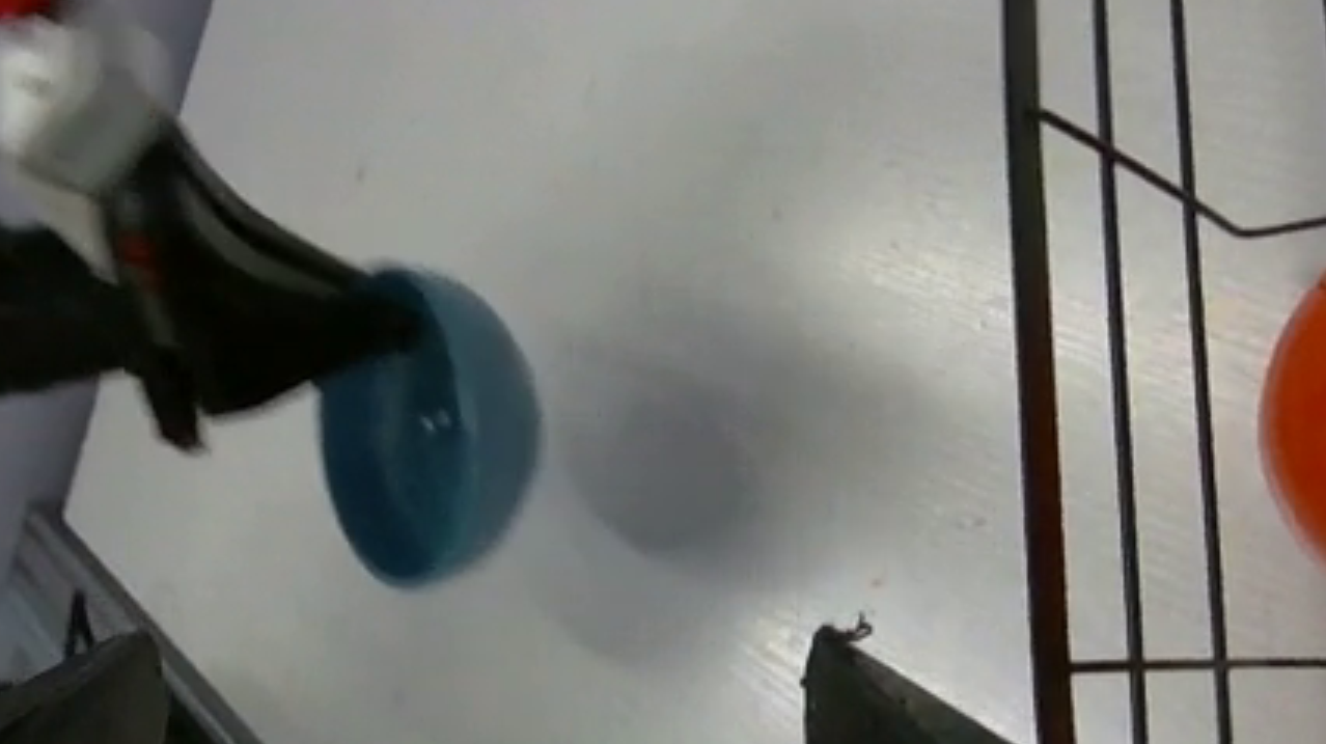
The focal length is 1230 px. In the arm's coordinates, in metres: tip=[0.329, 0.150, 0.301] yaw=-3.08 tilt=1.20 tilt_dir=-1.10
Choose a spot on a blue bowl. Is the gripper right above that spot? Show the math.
Blue bowl: pixel (431, 424)
Where the gripper would land: (1232, 680)
Error right in the image ≈ -0.253 m
Error up in the image ≈ 0.099 m
Image right, in the arm's axes = (cos(yaw), sin(yaw)) = (cos(-3.08), sin(-3.08)) = (-0.998, -0.062)
Image up, in the arm's axes = (-sin(yaw), cos(yaw)) = (0.062, -0.998)
Move = error right * image right + error up * image up = -0.253 * (-0.998, -0.062) + 0.099 * (0.062, -0.998) = (0.259, -0.083) m
Goal = tip + move = (0.329, 0.150) + (0.259, -0.083) = (0.588, 0.067) m
Distance to move = sqrt(0.259^2 + (-0.083)^2) = 0.272 m
Lined up (within 0.02 m)? 0.272 >= 0.02, so no
